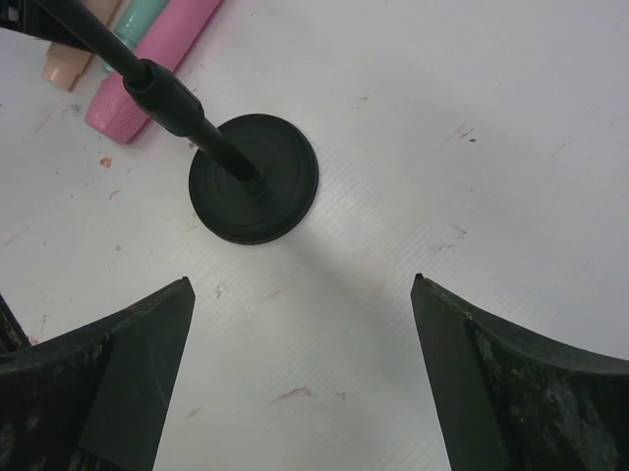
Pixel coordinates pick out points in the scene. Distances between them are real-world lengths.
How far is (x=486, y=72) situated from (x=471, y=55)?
1.9 cm

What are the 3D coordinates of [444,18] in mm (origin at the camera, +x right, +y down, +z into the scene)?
(105, -181, 315)

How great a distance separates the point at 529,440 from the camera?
0.068 meters

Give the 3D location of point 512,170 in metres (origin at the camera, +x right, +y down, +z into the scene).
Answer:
(0.143, -0.049, 0.280)

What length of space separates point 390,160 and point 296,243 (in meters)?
0.099

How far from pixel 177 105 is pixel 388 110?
176 mm

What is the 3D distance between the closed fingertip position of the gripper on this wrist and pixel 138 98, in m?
0.123

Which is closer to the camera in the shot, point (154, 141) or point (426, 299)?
point (426, 299)

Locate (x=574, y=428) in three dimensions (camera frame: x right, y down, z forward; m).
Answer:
(0.039, 0.029, 0.057)

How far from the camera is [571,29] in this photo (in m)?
0.290

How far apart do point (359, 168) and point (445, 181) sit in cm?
6.7

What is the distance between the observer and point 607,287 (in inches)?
9.95

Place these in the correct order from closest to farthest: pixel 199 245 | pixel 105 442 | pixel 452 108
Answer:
pixel 105 442 → pixel 452 108 → pixel 199 245

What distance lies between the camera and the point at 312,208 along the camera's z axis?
12.13 inches

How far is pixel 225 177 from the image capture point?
0.316 meters

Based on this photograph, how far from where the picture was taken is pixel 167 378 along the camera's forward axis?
0.409ft

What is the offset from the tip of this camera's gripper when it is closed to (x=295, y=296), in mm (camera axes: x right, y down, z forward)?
(-11, 26, 148)

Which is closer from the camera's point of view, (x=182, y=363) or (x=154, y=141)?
(x=182, y=363)

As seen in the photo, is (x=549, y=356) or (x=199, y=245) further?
(x=199, y=245)

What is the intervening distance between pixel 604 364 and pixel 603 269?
0.776 ft

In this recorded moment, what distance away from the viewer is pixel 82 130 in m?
0.375

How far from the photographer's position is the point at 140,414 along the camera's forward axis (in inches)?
4.14

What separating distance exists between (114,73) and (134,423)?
1.067 feet

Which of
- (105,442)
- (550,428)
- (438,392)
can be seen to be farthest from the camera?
(438,392)

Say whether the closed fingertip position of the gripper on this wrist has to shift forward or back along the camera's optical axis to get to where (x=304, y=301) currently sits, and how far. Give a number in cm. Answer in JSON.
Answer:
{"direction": "forward", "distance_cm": 14.6}

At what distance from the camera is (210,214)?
31.5cm

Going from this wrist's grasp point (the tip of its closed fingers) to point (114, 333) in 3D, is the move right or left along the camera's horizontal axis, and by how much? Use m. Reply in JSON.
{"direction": "left", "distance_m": 0.044}
